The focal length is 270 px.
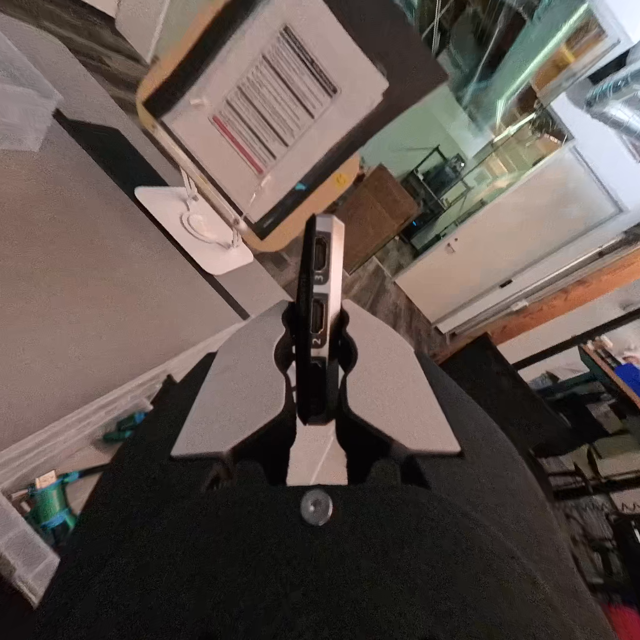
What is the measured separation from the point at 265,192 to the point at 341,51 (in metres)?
0.224

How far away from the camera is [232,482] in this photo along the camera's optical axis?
0.213 feet

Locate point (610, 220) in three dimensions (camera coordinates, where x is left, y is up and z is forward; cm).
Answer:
(-321.9, 109.8, 297.2)

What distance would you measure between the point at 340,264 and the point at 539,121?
4430 millimetres

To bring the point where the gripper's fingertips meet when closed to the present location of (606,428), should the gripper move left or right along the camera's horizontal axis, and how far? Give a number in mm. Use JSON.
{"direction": "right", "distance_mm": 2401}

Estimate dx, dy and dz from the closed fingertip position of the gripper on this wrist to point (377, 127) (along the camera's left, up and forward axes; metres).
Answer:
(-0.090, 0.289, 0.268)

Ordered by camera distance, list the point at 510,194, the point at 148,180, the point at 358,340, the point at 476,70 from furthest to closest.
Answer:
the point at 476,70, the point at 510,194, the point at 148,180, the point at 358,340

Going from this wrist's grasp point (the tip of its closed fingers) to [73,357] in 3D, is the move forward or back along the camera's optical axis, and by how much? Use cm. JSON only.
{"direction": "forward", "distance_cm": 16.7}

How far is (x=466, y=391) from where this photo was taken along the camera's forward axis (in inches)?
32.06

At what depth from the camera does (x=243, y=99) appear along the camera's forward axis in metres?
0.421

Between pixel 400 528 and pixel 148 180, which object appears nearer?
pixel 400 528

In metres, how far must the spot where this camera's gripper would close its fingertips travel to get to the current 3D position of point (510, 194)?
4.102

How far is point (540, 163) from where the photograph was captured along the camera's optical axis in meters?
2.978

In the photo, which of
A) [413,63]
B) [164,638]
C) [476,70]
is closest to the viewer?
[164,638]

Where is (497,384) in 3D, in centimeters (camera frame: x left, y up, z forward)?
(-53.2, -19.4, 80.3)

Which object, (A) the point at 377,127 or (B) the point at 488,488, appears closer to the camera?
(B) the point at 488,488

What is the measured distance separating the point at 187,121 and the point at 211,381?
51.9cm

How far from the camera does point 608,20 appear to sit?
1677mm

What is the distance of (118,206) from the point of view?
47.0cm

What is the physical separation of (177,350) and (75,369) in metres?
0.116

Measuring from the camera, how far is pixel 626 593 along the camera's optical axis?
2.519 m

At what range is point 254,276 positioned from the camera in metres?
0.627

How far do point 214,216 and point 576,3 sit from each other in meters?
3.901

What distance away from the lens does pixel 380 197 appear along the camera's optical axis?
2.537 meters

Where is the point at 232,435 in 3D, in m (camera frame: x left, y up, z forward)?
(0.022, -0.029, 0.067)

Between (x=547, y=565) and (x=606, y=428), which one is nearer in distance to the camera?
(x=547, y=565)

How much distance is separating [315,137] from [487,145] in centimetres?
563.3
